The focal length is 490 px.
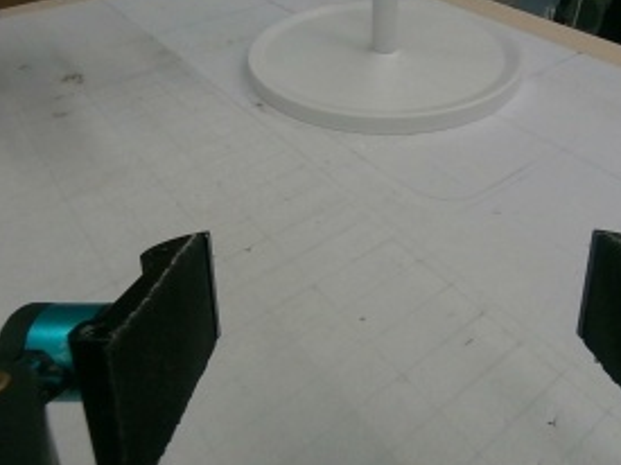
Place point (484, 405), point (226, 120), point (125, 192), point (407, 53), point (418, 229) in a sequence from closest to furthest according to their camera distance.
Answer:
point (484, 405)
point (418, 229)
point (125, 192)
point (226, 120)
point (407, 53)

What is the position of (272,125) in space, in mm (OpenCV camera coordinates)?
(-24, -70, 324)

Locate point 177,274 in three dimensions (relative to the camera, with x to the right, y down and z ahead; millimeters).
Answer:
(-24, 8, 90)

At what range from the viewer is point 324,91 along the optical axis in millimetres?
331

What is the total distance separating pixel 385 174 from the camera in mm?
277

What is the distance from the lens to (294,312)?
21.0 centimetres

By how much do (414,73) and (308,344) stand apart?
22.6 centimetres

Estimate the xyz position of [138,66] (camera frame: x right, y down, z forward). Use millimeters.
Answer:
(-135, -132, 403)

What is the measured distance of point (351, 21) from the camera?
0.421m

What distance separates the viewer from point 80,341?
0.068 metres

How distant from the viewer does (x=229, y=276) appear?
0.228m

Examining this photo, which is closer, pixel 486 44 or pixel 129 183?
pixel 129 183

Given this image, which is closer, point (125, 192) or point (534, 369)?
point (534, 369)

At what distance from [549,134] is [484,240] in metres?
0.113

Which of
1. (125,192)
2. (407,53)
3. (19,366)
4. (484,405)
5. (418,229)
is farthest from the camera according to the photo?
(407,53)

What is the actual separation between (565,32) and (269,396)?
41.1cm

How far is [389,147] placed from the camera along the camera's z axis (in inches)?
11.69

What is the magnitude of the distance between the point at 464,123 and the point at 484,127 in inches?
0.52

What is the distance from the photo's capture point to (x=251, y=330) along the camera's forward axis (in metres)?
0.204

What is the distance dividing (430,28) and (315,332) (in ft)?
1.004

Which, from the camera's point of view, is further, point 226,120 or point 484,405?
point 226,120

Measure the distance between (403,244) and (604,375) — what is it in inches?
3.96

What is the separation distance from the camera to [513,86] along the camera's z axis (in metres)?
0.328
